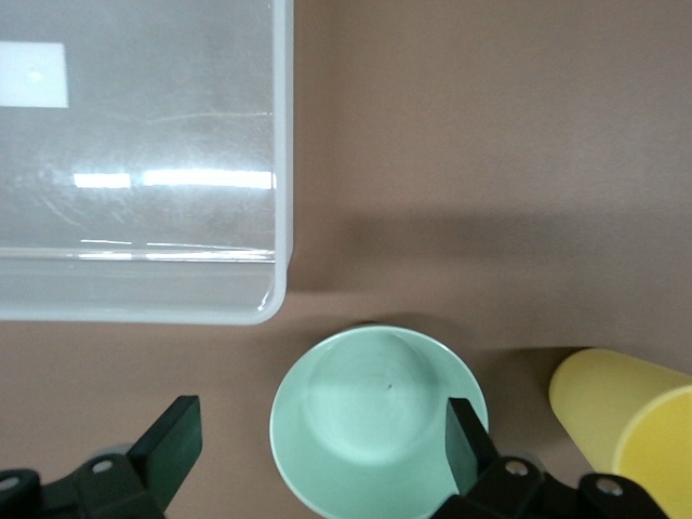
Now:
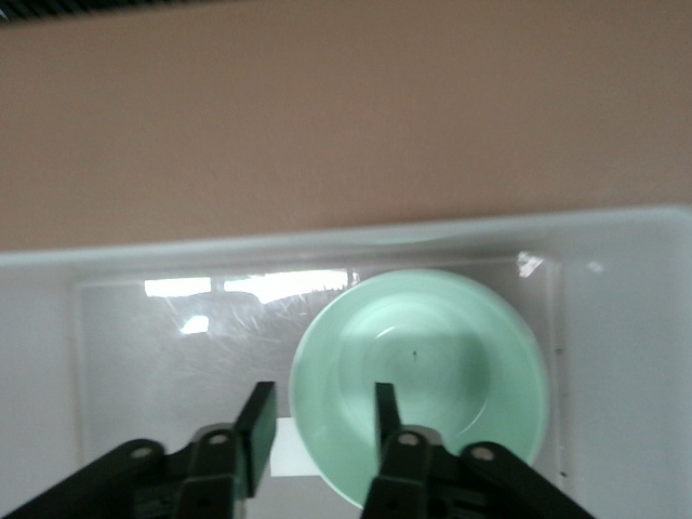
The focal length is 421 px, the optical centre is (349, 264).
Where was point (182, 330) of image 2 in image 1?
out of view
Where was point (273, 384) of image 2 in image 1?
on the gripper
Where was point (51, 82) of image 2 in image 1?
out of view
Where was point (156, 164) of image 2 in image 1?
out of view
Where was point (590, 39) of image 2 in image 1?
out of view
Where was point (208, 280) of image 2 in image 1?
out of view
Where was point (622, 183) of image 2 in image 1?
out of view
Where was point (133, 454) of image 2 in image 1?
on the gripper
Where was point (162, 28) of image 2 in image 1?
out of view
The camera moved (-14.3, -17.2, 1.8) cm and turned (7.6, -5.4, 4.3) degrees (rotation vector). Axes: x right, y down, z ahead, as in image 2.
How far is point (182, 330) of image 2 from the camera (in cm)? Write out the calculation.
Same point in image 1: out of view, so can't triangulate
Depth by eye: about 25.6 cm
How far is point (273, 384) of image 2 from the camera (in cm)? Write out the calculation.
Same point in image 1: it moves with the camera, so can't triangulate
Depth by eye: about 16.5 cm
